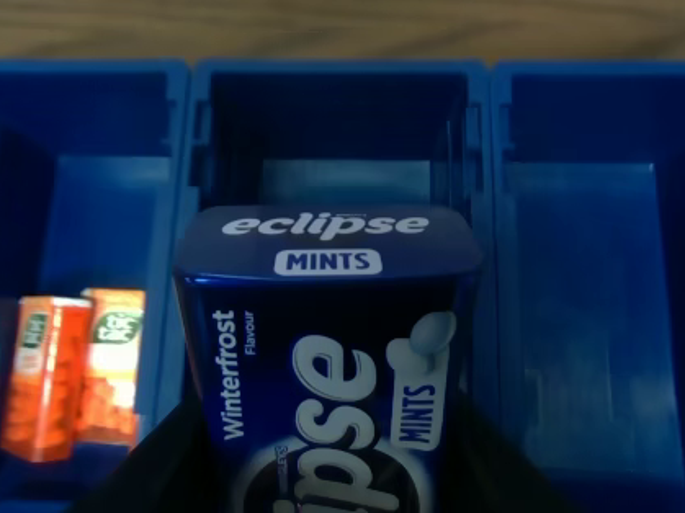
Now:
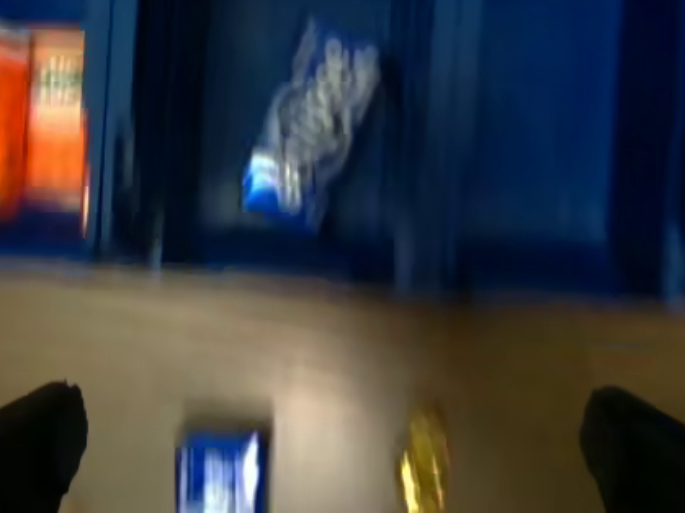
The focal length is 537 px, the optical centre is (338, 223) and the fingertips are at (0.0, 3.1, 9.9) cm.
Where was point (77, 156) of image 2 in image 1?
[130, 398]
